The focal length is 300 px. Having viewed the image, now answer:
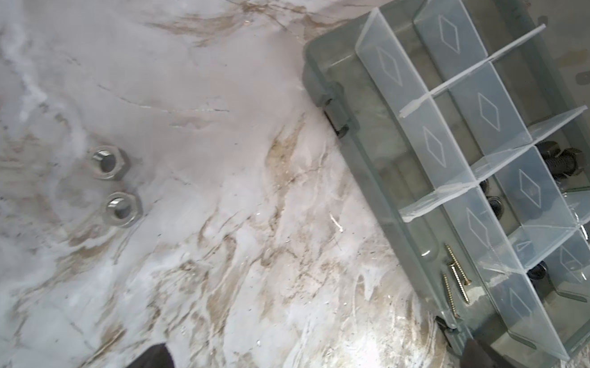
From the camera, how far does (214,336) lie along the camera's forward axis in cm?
24.1

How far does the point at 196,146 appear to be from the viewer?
0.841 feet

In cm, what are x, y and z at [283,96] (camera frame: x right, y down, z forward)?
(-0.9, -7.1, 26.9)

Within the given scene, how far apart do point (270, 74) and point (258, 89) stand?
0.018m

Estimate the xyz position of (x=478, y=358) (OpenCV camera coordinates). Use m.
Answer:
(0.051, 0.046, 0.079)

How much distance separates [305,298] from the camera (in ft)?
0.824

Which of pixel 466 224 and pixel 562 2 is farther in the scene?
pixel 562 2

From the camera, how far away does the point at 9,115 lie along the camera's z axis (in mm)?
245

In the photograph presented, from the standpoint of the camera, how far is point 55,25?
256 millimetres

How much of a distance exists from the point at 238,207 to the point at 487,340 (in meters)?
0.253

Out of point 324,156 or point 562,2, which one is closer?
point 324,156

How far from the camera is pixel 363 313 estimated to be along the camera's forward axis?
0.254 meters

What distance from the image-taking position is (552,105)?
0.862 feet

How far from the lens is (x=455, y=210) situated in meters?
0.254

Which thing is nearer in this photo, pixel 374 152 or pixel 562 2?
pixel 374 152

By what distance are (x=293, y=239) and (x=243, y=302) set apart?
61 mm

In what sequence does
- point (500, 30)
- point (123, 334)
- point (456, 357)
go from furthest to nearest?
point (500, 30) → point (456, 357) → point (123, 334)

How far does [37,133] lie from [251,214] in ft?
0.552

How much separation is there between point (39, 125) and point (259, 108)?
164 mm

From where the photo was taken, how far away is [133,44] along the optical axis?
0.855ft

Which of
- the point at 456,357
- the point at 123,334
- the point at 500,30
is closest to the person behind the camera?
the point at 123,334

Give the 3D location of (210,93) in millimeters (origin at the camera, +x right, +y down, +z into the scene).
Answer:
(-70, -71, 263)

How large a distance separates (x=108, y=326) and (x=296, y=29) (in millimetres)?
273
